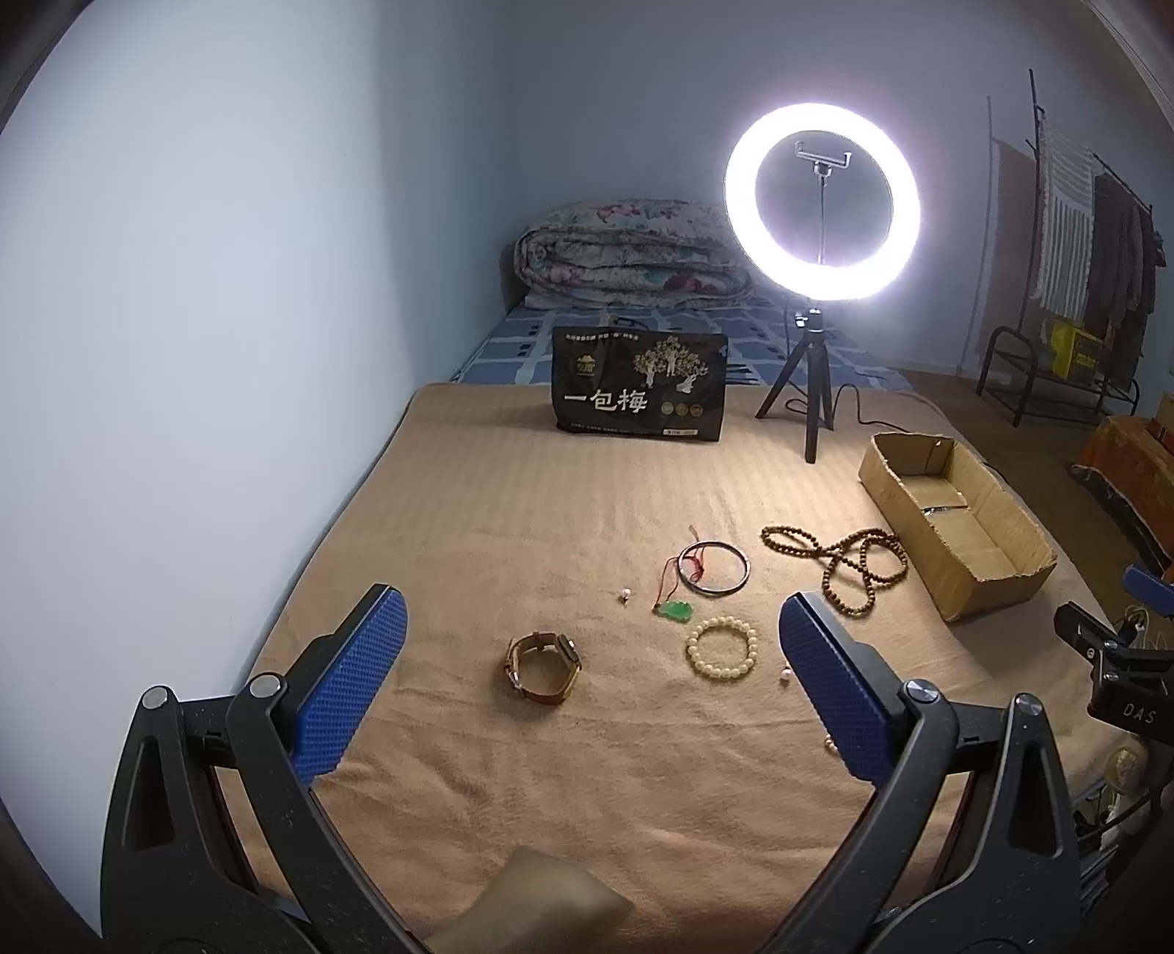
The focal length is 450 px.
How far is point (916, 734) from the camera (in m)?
0.05
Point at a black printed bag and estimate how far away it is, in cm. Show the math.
Pixel: (642, 382)
Edges: (552, 375), (724, 387)
Span in pixels = sqrt((724 - 552)^2 + (387 - 375)^2) = 172 px
True span: about 23.3 cm
Depth = focal length * true span / span in pixels = 450 * 23.3 / 172 = 61.0 cm
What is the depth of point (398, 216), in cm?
58.9
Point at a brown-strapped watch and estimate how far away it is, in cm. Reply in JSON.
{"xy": [536, 641], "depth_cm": 33.7}
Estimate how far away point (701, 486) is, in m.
0.52
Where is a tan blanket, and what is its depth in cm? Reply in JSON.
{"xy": [703, 796], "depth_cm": 23.4}
